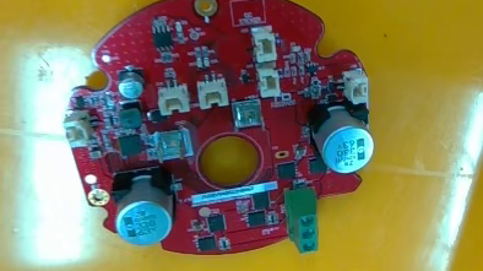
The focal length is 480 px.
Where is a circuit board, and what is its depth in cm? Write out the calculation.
Pixel: (174, 79)
Edge pixels: (65, 122), (367, 122)
Apparent span = 367 − 65 = 302 px
Physical span ≈ 8.8 cm
Depth = focal length × physical span ÷ apparent span = 480 × 8.8 ÷ 302 = 14.0 cm
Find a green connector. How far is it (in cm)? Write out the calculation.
Pixel: (300, 210)
Edge pixels: (299, 189), (305, 251)
Apparent span = √((305 − 299)² + (251 − 189)²) = 62 px
Physical span ≈ 2.1 cm
Depth = focal length × physical span ÷ apparent span = 480 × 2.1 ÷ 62 = 16.3 cm
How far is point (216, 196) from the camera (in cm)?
15.5
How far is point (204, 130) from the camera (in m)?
0.14
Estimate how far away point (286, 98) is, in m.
0.15
